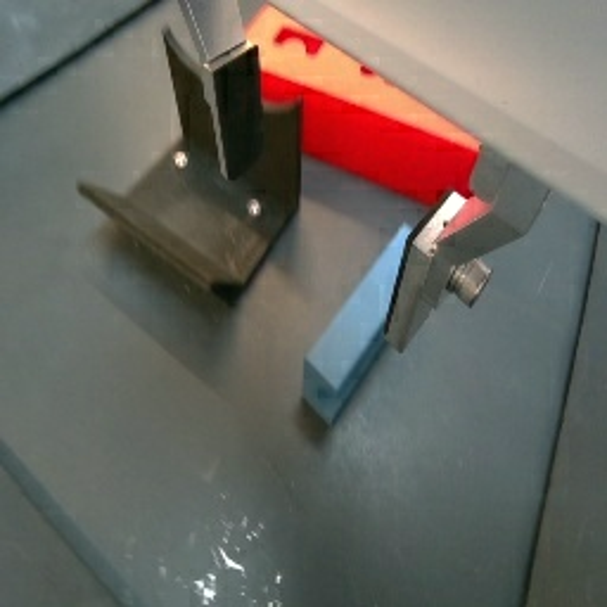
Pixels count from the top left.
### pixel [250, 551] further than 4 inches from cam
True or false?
true

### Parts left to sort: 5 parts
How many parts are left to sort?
There are 5 parts left to sort.

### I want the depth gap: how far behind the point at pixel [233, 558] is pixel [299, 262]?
about 3.3 inches

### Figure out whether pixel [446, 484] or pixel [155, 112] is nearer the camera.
pixel [446, 484]

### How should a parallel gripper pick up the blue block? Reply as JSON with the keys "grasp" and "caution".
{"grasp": "close the fingers on its two long sides, near the middle", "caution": "avoid bumping the neighbouring objects"}

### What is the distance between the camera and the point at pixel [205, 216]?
about 11.2 inches

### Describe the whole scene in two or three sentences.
Two metal gripper fingers reach over a grey surface. Below them are a dark curved bracket with two screws, a blue bar-shaped block and a larger red block with cut-out shapes in its top. Bright light glints off the surface near the bottom of the view.

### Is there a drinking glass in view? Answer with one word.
No

